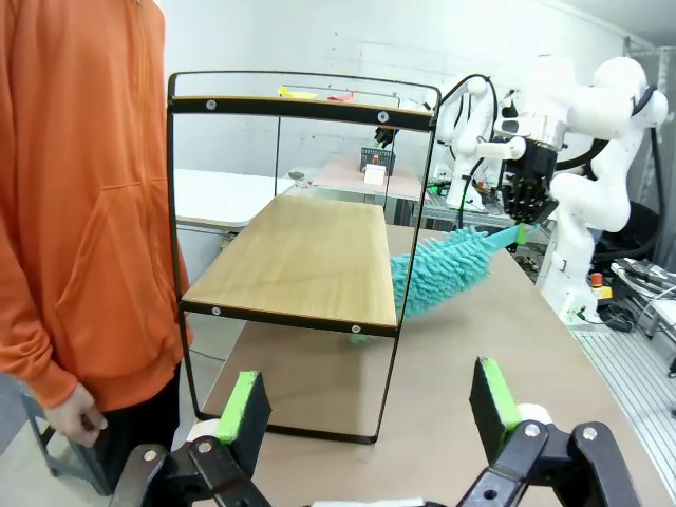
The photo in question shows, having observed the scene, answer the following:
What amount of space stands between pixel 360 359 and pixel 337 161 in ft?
6.912

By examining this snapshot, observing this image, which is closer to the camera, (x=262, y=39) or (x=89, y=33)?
(x=89, y=33)

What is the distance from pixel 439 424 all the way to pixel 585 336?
69.7cm

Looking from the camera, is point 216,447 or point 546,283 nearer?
point 216,447

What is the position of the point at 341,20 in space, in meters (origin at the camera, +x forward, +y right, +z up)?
(2.946, -0.040, 2.287)

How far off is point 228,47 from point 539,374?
283.0 cm

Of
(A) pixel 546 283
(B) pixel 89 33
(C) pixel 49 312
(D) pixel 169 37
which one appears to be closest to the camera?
(B) pixel 89 33

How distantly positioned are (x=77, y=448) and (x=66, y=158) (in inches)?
35.84

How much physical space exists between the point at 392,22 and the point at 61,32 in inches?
134.39

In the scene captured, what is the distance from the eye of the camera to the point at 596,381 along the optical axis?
512 millimetres

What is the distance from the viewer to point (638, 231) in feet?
7.309

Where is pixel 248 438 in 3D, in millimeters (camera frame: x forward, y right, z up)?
(111, -31, -53)

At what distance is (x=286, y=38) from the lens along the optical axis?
9.906ft

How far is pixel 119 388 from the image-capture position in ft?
1.575

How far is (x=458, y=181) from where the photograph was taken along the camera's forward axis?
76.35 inches

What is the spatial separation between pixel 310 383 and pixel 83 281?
12.94 inches

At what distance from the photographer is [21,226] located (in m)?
0.323

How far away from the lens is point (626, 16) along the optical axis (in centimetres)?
221.9

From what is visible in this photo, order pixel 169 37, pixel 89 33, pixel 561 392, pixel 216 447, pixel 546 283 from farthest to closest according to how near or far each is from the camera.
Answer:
pixel 169 37, pixel 546 283, pixel 561 392, pixel 89 33, pixel 216 447

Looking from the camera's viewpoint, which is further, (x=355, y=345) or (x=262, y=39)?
(x=262, y=39)

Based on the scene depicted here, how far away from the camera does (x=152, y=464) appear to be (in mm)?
83

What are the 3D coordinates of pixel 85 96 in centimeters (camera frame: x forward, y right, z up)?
(34.2, -30.8, 20.8)

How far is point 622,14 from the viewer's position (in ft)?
7.258
